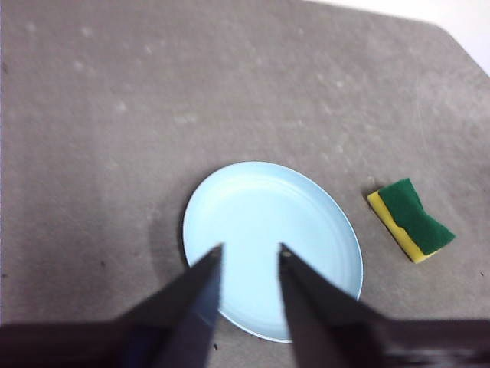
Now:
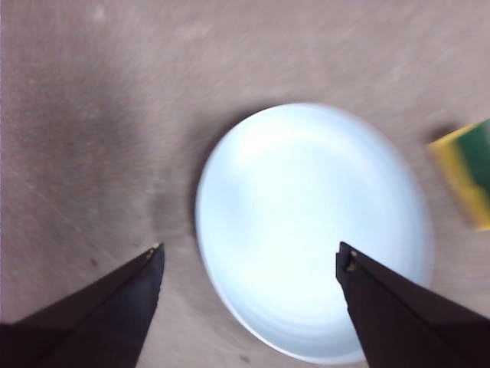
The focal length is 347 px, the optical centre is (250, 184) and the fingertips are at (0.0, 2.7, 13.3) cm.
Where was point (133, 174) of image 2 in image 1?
[137, 206]
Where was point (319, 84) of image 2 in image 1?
[279, 154]
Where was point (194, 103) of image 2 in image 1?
[184, 162]
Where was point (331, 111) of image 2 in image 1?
[287, 168]
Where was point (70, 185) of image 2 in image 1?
[91, 211]
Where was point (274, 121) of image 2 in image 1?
[243, 172]
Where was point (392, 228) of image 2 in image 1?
[334, 250]
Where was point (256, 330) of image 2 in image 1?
[230, 320]
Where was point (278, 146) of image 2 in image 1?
[246, 190]
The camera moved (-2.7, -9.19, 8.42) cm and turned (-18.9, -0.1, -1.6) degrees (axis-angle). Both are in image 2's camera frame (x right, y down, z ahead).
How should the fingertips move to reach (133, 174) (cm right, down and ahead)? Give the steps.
Same point in image 1: (137, 206)
Lens distortion: small
Without the rotation = (137, 206) rotated by (18.9, 0.1, 1.6) degrees = (135, 86)
Shift in y = 86 − 174 = -88 px
Pixels from centre = 86 − 184 = -98 px
Depth = (focal length × move down − pixels from centre × move ahead) / shift = (347 × (-9.19) − (-98) × 8.42) / (-88) = (-3188.93 − (-825.16)) / (-88) = -2363.77 / (-88) = 26.9 cm
Right of the camera = (x − centre x) × depth / focal length = (133 − 250) × 26.9 / 347 = -9.1 cm
Down from the camera = (y − centre y) × depth / focal length = (174 − 184) × 26.9 / 347 = -0.8 cm
From the fingertips = (right, down, depth) − fingertips = (-9.1, -0.8, 26.9) − (0.0, 2.7, 13.3) = (-9.1, -3.5, 13.6) cm
Between the fingers? no
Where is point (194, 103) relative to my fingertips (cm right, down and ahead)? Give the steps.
Same point in image 1: (184, 162)
Lens distortion: small
Without the rotation = (184, 162) rotated by (18.9, 0.1, 1.6) degrees = (182, 38)
Shift in y = 38 − 103 = -65 px
Pixels from centre = 38 − 184 = -146 px
Depth = (focal length × move down − pixels from centre × move ahead) / shift = (347 × (-9.19) − (-146) × 8.42) / (-65) = (-3188.93 − (-1229.32)) / (-65) = -1959.61 / (-65) = 30.1 cm
Right of the camera = (x − centre x) × depth / focal length = (194 − 250) × 30.1 / 347 = -4.9 cm
Down from the camera = (y − centre y) × depth / focal length = (103 − 184) × 30.1 / 347 = -7.0 cm
From the fingertips = (right, down, depth) − fingertips = (-4.9, -7.0, 30.1) − (0.0, 2.7, 13.3) = (-4.9, -9.7, 16.8) cm
Between the fingers? no
